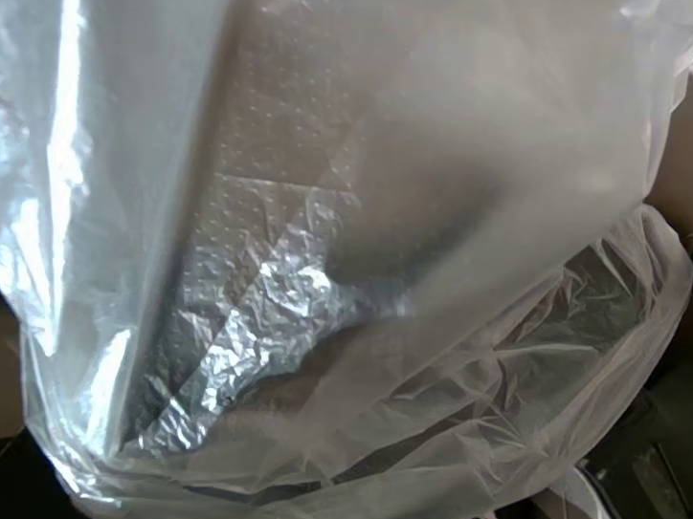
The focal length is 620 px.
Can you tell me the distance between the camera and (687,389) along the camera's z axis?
0.436 m

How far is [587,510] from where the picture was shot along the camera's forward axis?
0.379 metres

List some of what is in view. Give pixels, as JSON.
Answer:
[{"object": "new bag", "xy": [337, 252]}]

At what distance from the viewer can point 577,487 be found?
0.374 m

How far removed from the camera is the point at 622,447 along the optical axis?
37.2 centimetres
